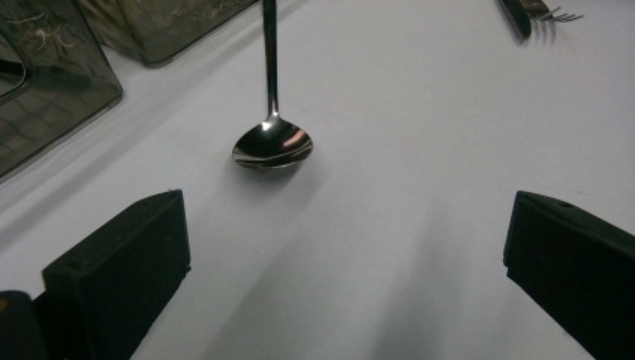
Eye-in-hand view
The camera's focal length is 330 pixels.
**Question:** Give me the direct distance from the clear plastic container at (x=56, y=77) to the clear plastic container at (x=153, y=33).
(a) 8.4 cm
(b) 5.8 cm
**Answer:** b

